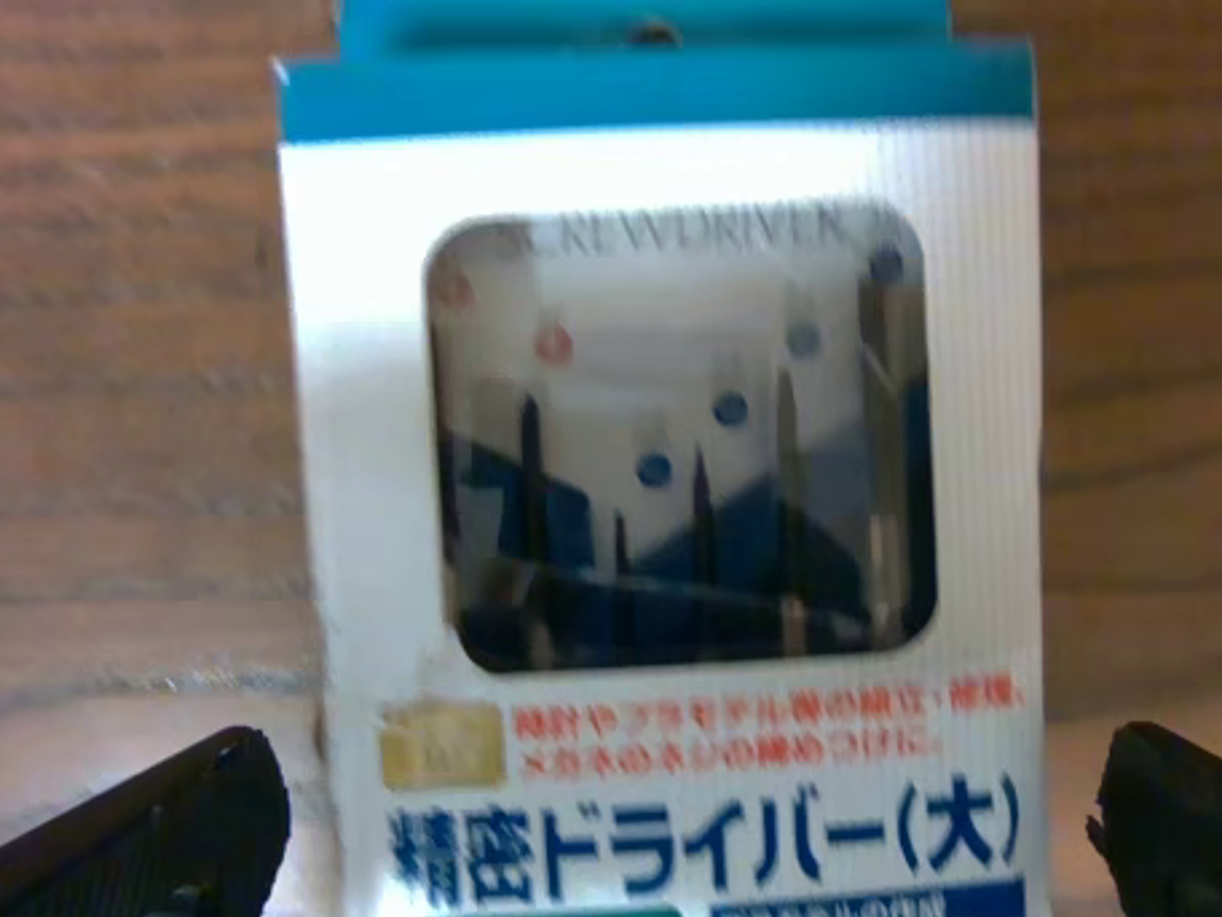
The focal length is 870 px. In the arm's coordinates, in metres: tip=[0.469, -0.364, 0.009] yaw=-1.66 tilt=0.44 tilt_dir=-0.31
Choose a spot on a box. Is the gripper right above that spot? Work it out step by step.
Box: pixel (668, 258)
Spot straight below the gripper: (673, 798)
Gap right in the image ≈ 0.000 m
Gap up in the image ≈ 0.059 m
Image right, in the arm's axes = (cos(yaw), sin(yaw)) = (cos(-1.66), sin(-1.66)) = (-0.089, -0.996)
Image up, in the arm's axes = (-sin(yaw), cos(yaw)) = (0.996, -0.089)
Move = gap right × image right + gap up × image up = 0.000 × (-0.089, -0.996) + 0.059 × (0.996, -0.089) = (0.059, -0.005) m
Target = tip + move = (0.469, -0.364) + (0.059, -0.005) = (0.528, -0.369) m
Length of the move = √(0.059² + (-0.005)²) = 0.059 m
Lined up (within 0.02 m)? 0.059 ≥ 0.02, so no
